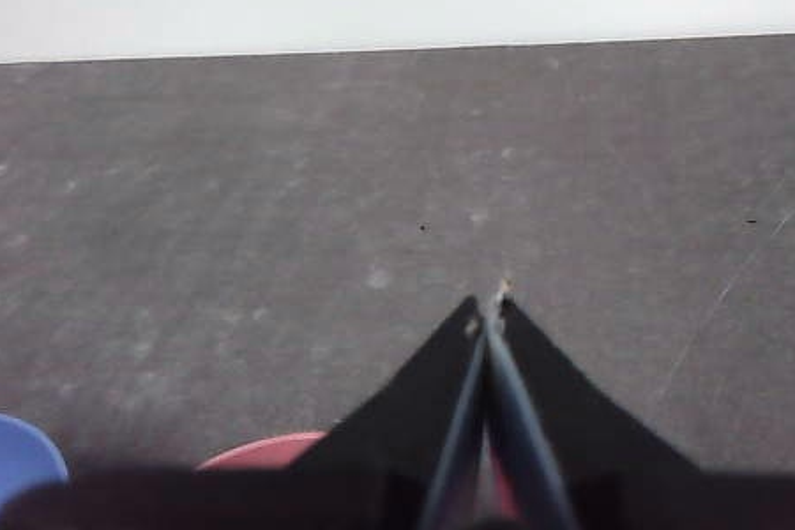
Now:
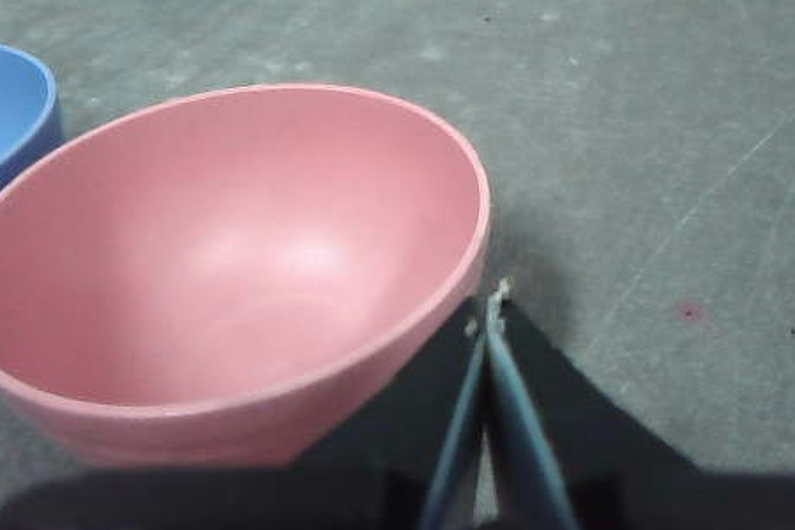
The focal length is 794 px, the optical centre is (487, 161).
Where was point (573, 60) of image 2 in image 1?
[507, 273]
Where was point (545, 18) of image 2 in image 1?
[474, 220]
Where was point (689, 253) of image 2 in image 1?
hidden
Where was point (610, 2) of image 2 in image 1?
[529, 192]
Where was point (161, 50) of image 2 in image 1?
[120, 310]
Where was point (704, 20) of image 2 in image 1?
[614, 207]
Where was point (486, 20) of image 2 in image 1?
[422, 229]
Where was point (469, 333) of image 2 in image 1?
on the gripper
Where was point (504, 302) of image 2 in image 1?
on the gripper
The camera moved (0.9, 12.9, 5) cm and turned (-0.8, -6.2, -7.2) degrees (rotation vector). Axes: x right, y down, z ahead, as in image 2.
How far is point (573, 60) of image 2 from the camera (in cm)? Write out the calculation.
Same point in image 1: (507, 273)
Lens distortion: small
Without the rotation = (507, 273) rotated by (0.8, 6.2, 7.2) degrees = (580, 270)
Shift in y = 270 - 60 = 210 px
Pixels from centre = 270 - 161 = 109 px
Depth = (focal length * move down - pixels from centre * move ahead) / shift = (794 * 12.9 - 109 * 5) / 210 = (10242.6 - 545) / 210 = 9697.6 / 210 = 46.2 cm
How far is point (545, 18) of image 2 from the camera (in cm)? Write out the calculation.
Same point in image 1: (474, 220)
Lens distortion: small
Without the rotation = (474, 220) rotated by (0.8, 6.2, 7.2) degrees = (553, 212)
Shift in y = 212 - 18 = 194 px
Pixels from centre = 212 - 161 = 51 px
Depth = (focal length * move down - pixels from centre * move ahead) / shift = (794 * 12.9 - 51 * 5) / 194 = (10242.6 - 255) / 194 = 9987.6 / 194 = 51.5 cm
